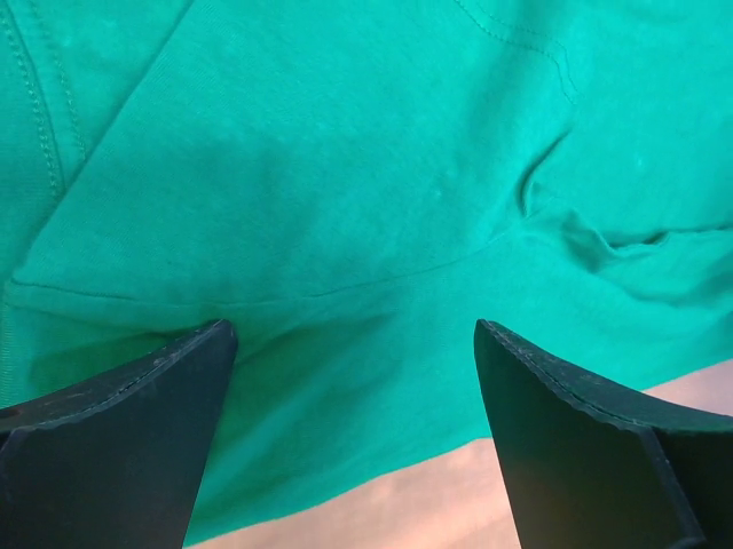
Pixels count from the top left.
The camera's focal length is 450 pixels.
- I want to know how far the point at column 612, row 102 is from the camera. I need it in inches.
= 9.0
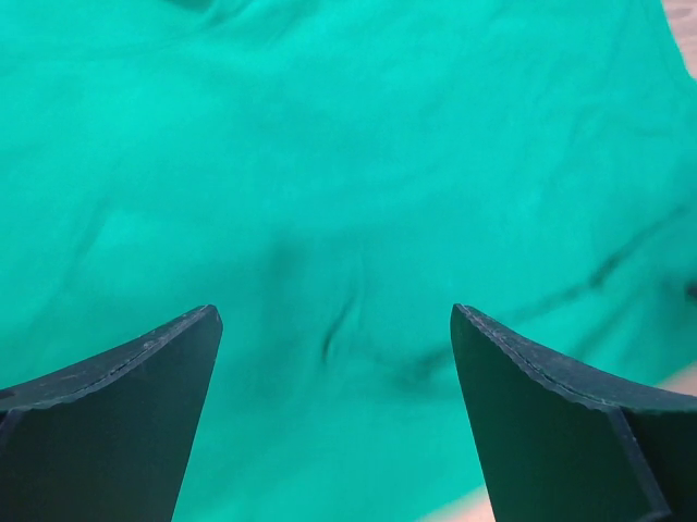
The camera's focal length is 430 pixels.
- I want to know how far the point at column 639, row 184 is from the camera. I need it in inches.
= 13.8
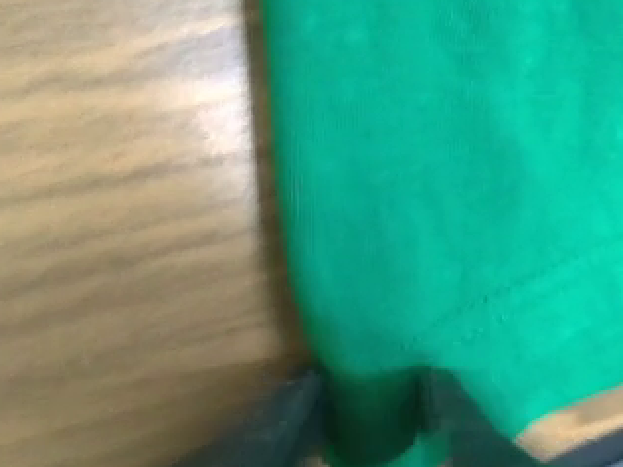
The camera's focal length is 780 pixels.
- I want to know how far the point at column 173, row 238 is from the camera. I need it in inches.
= 5.2
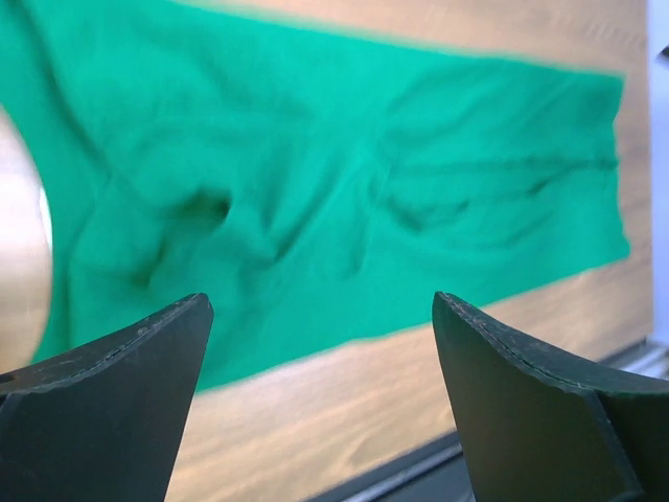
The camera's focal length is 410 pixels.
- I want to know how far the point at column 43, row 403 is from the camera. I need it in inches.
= 2.6
